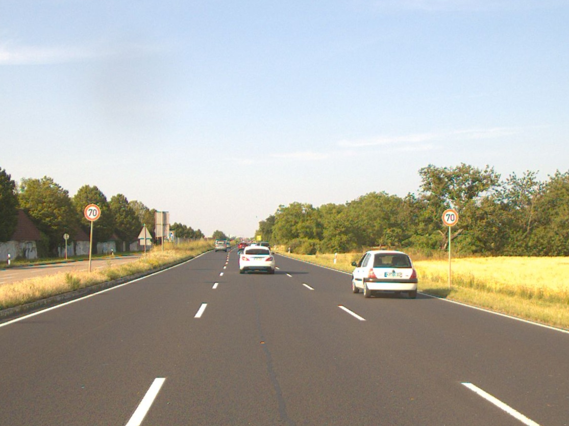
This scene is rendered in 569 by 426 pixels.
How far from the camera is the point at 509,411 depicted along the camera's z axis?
7.83 metres

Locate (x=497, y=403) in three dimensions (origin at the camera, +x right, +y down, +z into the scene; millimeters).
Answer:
(2085, 1779, 8056)

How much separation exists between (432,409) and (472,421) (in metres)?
0.60

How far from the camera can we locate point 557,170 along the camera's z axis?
236 ft

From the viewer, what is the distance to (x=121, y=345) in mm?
12459

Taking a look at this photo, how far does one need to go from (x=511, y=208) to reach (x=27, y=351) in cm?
6719

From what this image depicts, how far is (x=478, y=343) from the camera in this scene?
517 inches

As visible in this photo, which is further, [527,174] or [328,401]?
[527,174]

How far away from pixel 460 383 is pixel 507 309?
11.1m

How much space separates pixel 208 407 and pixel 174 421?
2.29 ft

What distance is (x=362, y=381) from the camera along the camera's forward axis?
9.43 metres

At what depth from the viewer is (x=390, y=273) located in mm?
24146

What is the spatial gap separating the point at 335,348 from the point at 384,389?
337cm

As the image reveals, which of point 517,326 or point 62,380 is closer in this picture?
point 62,380

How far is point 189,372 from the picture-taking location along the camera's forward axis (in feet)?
32.2

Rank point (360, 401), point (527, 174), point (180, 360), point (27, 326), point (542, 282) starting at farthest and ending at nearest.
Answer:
point (527, 174) > point (542, 282) > point (27, 326) > point (180, 360) > point (360, 401)

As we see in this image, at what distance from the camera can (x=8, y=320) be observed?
1611 cm

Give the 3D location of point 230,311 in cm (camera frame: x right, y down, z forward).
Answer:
(-124, 217, 1892)

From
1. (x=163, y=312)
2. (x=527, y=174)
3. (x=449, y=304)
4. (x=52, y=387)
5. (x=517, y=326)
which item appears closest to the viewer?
(x=52, y=387)

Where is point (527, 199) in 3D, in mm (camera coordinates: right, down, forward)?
(21714, -1126, 74050)

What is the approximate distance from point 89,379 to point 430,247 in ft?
226

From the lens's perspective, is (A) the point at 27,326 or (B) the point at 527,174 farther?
(B) the point at 527,174

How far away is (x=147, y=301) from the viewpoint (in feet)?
72.8
